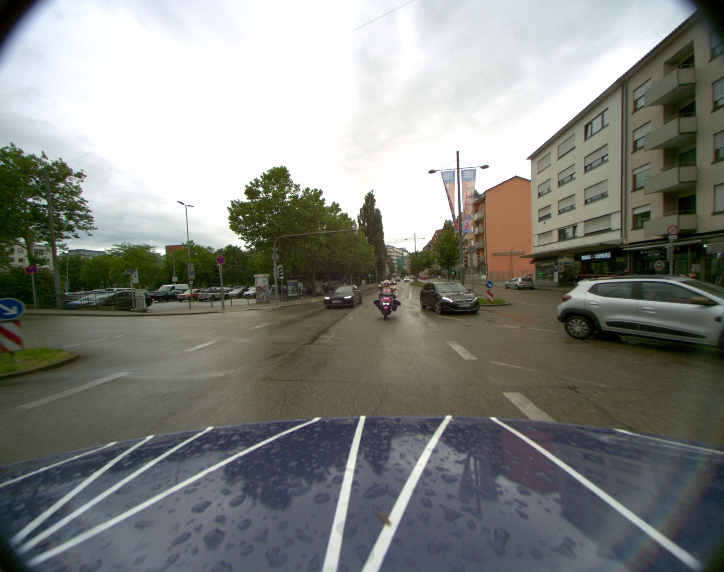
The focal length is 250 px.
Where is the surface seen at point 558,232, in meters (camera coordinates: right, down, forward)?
(21.46, -6.22, 27.95)

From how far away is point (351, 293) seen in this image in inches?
666

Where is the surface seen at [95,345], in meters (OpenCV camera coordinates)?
(-8.26, 1.73, 7.84)

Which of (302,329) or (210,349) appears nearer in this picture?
(210,349)

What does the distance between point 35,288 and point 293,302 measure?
1773 cm

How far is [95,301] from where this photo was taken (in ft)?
55.5

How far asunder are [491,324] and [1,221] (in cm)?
2931

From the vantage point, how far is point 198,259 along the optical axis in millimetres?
71190

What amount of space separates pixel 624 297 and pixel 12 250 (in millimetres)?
41976

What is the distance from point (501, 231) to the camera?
4835cm

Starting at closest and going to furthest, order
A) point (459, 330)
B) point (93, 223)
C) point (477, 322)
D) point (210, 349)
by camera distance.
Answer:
point (210, 349), point (459, 330), point (477, 322), point (93, 223)

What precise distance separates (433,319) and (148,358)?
31.7 ft

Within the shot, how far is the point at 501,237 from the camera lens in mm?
48389

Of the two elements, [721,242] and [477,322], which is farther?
[721,242]

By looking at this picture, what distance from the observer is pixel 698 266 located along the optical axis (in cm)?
1585

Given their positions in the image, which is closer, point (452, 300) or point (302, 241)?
point (452, 300)

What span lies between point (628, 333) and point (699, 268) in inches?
739

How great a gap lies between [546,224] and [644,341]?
3071 centimetres

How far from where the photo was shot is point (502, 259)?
159 ft

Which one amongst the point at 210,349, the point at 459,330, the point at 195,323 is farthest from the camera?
the point at 195,323

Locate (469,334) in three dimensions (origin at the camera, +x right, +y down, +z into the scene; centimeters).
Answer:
(331, 143, 796)

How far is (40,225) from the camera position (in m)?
21.4

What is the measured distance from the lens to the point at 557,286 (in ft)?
90.8
